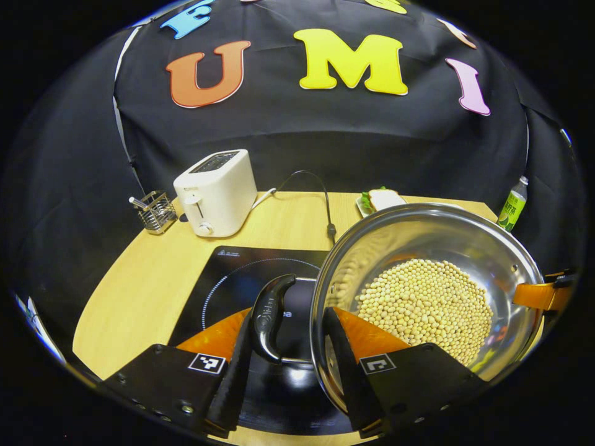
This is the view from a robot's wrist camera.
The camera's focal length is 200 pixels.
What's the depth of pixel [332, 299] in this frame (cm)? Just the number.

14.7

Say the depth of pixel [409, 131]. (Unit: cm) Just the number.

48.0

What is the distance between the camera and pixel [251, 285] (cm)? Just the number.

25.5

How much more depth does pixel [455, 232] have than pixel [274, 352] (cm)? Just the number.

8.5

